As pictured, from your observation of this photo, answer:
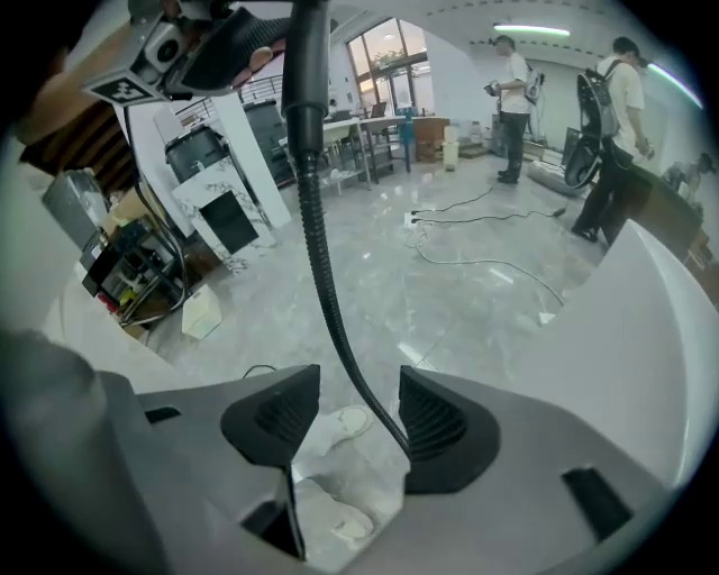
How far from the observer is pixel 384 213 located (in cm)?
137.5

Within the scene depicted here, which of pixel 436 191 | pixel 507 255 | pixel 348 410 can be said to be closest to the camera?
pixel 348 410

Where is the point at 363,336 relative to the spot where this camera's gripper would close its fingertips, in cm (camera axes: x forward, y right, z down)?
(60.0, 2.7, 16.8)

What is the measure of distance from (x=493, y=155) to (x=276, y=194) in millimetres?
4558

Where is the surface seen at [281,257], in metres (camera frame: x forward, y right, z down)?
(1.260, -0.607, -0.212)

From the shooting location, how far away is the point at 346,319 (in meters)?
0.782

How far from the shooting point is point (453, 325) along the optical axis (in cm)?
64.7

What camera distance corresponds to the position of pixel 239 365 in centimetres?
71.4

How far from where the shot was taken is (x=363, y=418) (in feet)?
1.526

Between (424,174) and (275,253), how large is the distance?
82.82 inches

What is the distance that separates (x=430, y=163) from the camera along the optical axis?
7.772ft

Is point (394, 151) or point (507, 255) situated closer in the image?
point (507, 255)

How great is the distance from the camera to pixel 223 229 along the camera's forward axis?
103.1cm

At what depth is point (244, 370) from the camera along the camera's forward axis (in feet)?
2.276

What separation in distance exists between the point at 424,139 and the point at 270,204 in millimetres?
2720

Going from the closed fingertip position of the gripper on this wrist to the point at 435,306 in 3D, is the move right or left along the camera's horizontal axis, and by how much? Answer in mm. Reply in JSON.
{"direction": "right", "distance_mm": 351}

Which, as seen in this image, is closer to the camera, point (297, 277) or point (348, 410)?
point (348, 410)

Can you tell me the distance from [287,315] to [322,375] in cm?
39.7

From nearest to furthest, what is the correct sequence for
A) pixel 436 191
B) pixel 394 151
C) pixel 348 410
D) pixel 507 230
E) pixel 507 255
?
pixel 348 410 < pixel 507 255 < pixel 507 230 < pixel 436 191 < pixel 394 151

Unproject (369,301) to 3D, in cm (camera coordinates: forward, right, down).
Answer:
(81.9, 5.0, 8.2)

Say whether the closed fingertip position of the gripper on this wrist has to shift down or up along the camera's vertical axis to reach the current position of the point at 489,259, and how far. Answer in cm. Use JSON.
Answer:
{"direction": "up", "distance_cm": 19.3}

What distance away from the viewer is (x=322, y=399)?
56.6cm

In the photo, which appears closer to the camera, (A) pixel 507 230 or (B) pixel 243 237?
(A) pixel 507 230

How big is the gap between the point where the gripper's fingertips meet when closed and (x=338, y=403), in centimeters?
58.7

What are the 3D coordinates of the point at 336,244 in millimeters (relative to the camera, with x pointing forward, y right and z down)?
(1213, -163, -294)

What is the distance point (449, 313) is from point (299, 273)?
0.900m

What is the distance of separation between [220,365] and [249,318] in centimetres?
31.9
